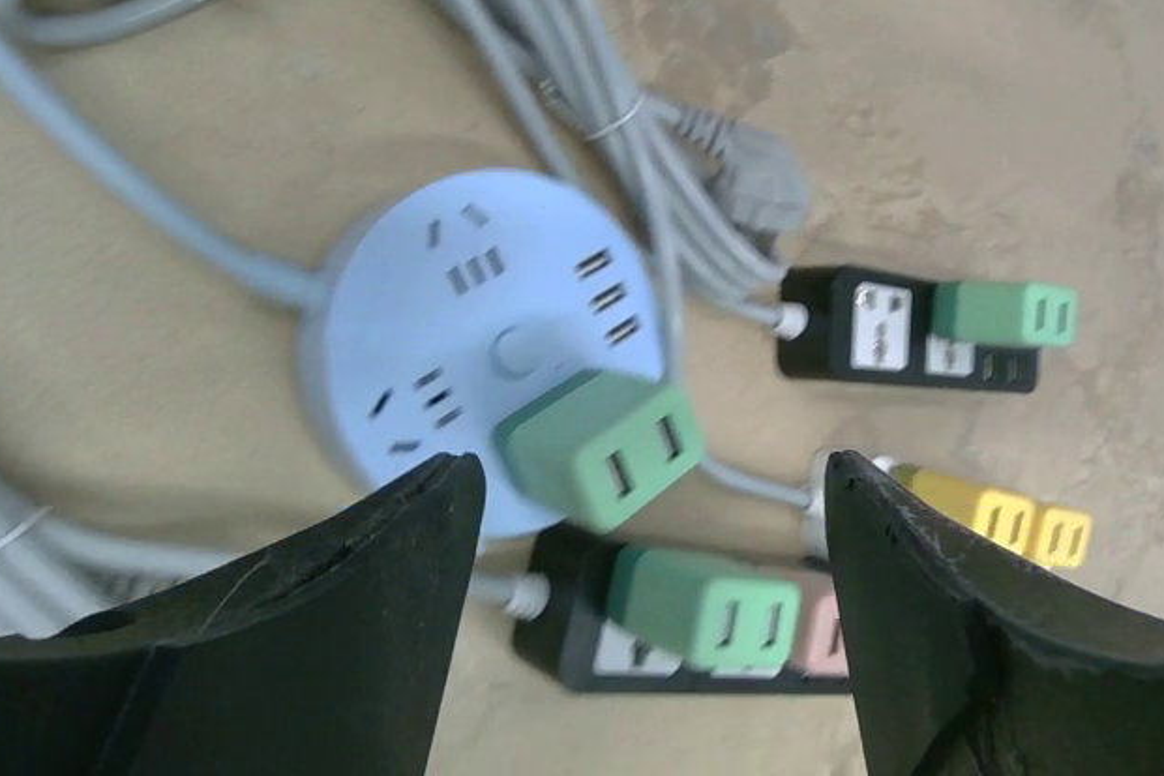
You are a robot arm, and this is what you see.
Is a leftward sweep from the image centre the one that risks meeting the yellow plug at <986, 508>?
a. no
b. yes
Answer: a.
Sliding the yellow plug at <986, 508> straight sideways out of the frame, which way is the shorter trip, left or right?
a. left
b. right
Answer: b.
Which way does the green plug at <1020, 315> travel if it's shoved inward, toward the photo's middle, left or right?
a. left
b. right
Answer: a.
